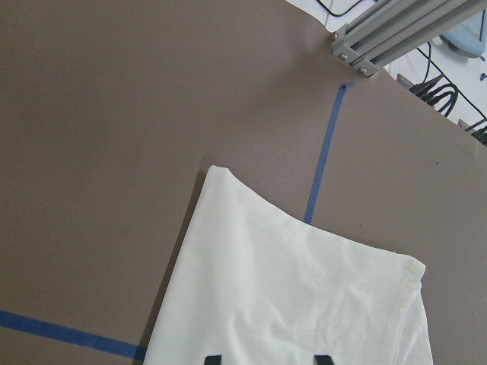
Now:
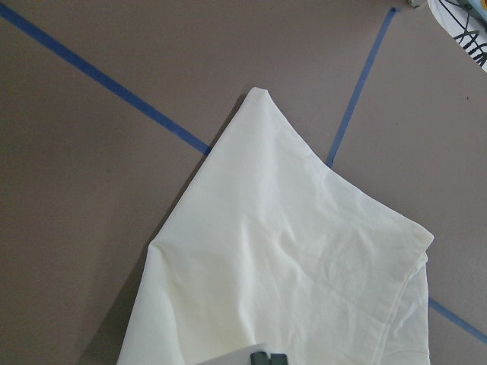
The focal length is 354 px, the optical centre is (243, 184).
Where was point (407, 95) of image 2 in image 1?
[370, 185]
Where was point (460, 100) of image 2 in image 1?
[430, 168]
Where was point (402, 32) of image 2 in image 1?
[357, 108]
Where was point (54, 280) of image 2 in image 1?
out of view
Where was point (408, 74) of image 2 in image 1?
[368, 159]
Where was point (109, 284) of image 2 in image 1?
out of view
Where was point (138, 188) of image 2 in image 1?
out of view
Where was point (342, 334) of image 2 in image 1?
out of view
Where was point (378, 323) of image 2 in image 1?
out of view
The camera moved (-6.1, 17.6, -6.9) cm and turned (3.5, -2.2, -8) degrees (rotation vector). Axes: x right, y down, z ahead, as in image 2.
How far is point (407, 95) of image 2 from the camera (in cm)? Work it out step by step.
Same point in image 1: (370, 185)
Lens distortion: small
Corrected for the turn = (370, 185) rotated by (-3.5, 2.2, 8) degrees = (383, 226)
Parallax in y = 226 − 95 = 131 px
Pixels from centre = 226 − 184 = 42 px
Depth = (focal length × move down − pixels from centre × move ahead) / parallax = (354 × 17.6 − 42 × (-6.9)) / 131 = (6230.4 − (-289.8)) / 131 = 6520.2 / 131 = 49.8 cm
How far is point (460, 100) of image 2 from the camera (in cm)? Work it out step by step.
Same point in image 1: (430, 168)
Lens distortion: small
Corrected for the turn = (430, 168) rotated by (-3.5, 2.2, 8) degrees = (447, 217)
Parallax in y = 217 − 100 = 117 px
Pixels from centre = 217 − 184 = 33 px
Depth = (focal length × move down − pixels from centre × move ahead) / parallax = (354 × 17.6 − 33 × (-6.9)) / 117 = (6230.4 − (-227.7)) / 117 = 6458.1 / 117 = 55.2 cm
